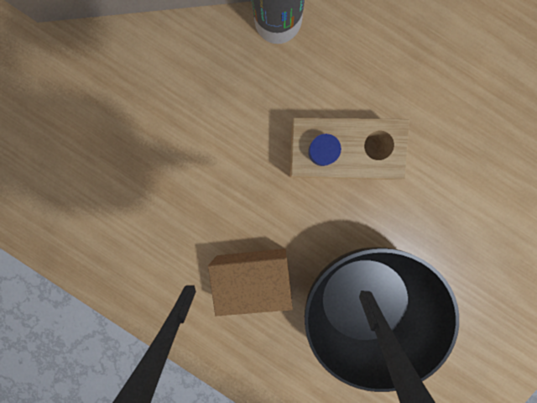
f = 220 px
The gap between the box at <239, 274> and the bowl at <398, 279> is 1.1 cm.
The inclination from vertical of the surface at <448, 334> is 7 degrees.
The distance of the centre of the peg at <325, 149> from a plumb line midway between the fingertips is 8.0 cm.
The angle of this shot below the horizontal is 84 degrees.
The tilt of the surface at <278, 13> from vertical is 0 degrees.
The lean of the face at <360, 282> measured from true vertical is 90 degrees.
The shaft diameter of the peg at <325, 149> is 2.4 cm.
